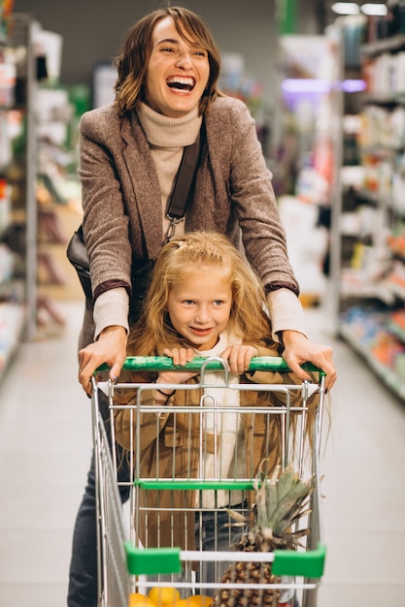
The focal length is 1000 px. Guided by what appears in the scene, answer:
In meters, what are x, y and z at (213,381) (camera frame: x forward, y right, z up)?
(2.27, 0.02, -0.18)

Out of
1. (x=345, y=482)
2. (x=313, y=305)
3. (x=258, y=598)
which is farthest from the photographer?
(x=313, y=305)

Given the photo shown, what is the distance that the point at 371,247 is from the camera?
7.51m

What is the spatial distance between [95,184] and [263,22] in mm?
14298

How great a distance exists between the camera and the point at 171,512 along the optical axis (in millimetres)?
2229

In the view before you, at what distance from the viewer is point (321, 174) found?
27.5ft

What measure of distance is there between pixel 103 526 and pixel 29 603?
1.47 meters

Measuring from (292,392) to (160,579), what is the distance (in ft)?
1.98

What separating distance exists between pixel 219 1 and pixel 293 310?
14.5 metres

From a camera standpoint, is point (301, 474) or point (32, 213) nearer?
point (301, 474)

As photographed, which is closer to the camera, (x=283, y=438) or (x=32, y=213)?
(x=283, y=438)

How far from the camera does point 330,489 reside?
4.48 metres

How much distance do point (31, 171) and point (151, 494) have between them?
5.53m

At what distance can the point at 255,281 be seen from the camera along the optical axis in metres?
2.36

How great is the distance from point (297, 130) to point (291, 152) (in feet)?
0.86

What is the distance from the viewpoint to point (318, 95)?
11719 mm

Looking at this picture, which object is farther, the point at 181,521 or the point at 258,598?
the point at 181,521

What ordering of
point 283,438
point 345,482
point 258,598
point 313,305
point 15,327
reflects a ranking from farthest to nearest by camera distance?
point 313,305 > point 15,327 > point 345,482 > point 283,438 > point 258,598

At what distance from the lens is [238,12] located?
15.9 meters

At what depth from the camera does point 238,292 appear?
232cm

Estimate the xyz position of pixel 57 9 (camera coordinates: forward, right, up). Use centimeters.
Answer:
(1580, -228, 465)

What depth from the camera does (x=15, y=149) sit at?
753 cm

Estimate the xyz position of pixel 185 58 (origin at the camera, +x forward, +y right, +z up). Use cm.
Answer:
(234, -4, 57)
